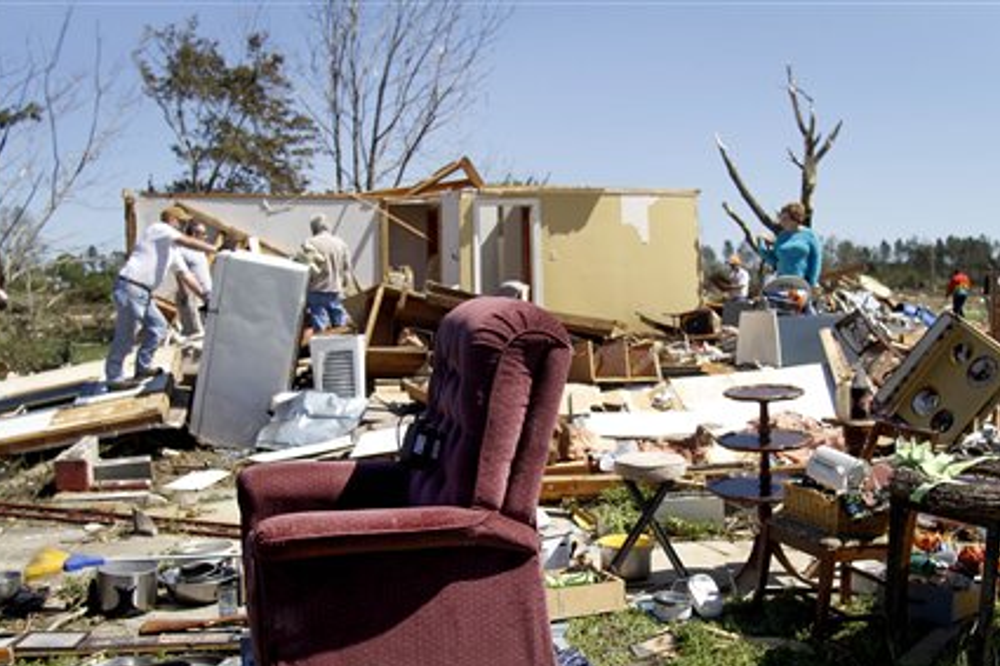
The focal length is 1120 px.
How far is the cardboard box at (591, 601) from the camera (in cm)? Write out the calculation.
Opposite edges: (546, 605), (626, 592)
Physical span ≈ 36.8 cm
Apparent span = √((626 − 546)² + (605 − 592)²) = 81 px
Distance = focal length × physical span ÷ apparent span = 1120 × 36.8 ÷ 81 = 508.8 cm
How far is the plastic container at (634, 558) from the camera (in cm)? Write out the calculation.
Opposite edges: (595, 544), (654, 544)
Physical span ≈ 29.5 cm
Apparent span = 654 − 595 = 59 px
Distance = focal length × physical span ÷ apparent span = 1120 × 29.5 ÷ 59 = 560.0 cm
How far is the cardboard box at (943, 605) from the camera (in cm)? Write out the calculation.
Opposite edges: (907, 597), (979, 603)
Physical span ≈ 30.3 cm
Apparent span = √((979 − 907)² + (603 − 597)²) = 72 px
Distance = focal length × physical span ÷ apparent span = 1120 × 30.3 ÷ 72 = 471.3 cm
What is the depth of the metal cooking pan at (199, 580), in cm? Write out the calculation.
Opposite edges: (160, 581), (239, 578)
Physical span ≈ 37.3 cm
Apparent span = √((239 − 160)² + (581 − 578)²) = 79 px
Distance = focal length × physical span ÷ apparent span = 1120 × 37.3 ÷ 79 = 528.8 cm
